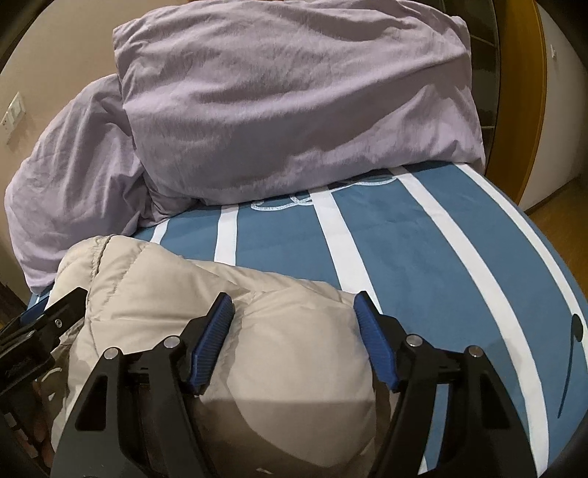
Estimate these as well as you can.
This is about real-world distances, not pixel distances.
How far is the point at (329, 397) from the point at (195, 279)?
9.7 centimeters.
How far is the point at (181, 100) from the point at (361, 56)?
24.3 centimeters.
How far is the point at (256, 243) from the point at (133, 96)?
30.0 centimeters.
